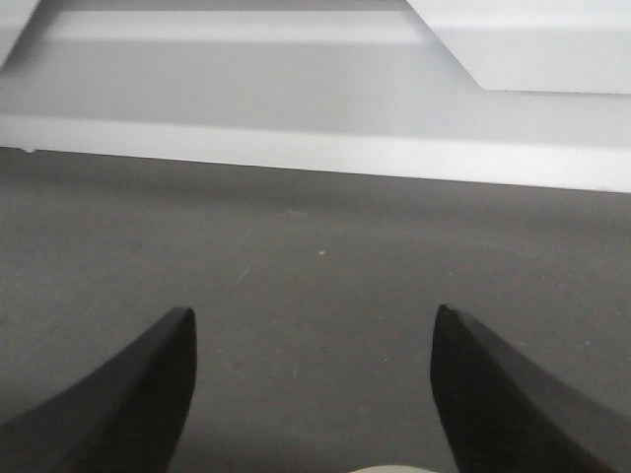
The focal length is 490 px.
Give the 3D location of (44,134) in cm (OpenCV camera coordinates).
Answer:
(-46.5, -14.8, 83.8)

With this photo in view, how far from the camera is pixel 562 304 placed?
1.361 ft

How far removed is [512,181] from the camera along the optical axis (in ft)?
2.204

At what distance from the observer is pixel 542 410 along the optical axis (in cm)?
7.4

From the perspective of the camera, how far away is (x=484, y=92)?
0.630m

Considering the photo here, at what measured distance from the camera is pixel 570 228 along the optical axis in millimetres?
549

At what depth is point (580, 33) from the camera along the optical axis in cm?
56.2

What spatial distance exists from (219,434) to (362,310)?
0.158 metres

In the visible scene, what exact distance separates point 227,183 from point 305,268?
260 millimetres

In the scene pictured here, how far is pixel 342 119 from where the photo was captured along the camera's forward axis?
2.275ft

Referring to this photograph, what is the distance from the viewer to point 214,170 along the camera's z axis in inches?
28.76

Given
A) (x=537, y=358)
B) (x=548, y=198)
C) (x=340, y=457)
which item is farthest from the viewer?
(x=548, y=198)

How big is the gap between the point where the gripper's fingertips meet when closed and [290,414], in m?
0.209

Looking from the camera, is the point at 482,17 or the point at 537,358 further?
the point at 482,17

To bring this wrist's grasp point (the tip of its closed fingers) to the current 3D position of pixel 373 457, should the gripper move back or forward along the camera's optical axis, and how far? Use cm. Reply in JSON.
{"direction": "forward", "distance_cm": 15.8}

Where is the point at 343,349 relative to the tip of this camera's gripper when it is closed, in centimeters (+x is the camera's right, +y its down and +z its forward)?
(2.0, 6.6, 24.3)

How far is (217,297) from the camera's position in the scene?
1.406 ft

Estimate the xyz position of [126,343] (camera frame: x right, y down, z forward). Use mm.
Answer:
(-144, 94, 372)

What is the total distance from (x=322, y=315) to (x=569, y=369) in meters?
0.183

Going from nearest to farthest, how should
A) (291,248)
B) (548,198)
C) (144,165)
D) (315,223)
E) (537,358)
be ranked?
(537,358) → (291,248) → (315,223) → (548,198) → (144,165)

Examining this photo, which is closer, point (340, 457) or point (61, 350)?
point (340, 457)

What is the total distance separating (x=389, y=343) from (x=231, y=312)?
0.437 feet

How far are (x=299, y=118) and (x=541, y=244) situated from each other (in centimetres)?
37.0

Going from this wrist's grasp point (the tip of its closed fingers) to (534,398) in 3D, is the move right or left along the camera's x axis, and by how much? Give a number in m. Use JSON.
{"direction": "right", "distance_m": 0.034}

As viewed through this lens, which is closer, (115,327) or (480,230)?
(115,327)

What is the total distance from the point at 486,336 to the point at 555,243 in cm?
46.9

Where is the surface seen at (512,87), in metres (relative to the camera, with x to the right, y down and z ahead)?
(0.240, -0.164, 0.603)
